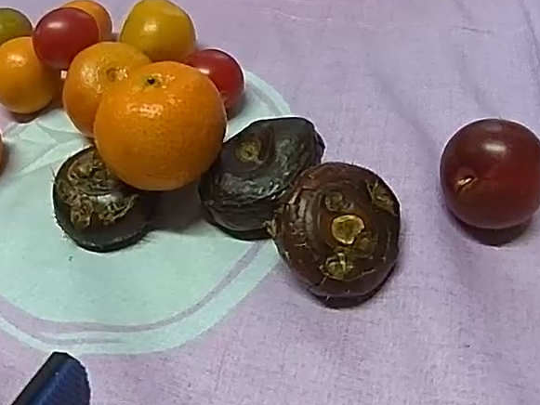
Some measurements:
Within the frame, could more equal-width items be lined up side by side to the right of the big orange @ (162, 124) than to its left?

Yes

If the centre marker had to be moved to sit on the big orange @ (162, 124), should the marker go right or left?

Left

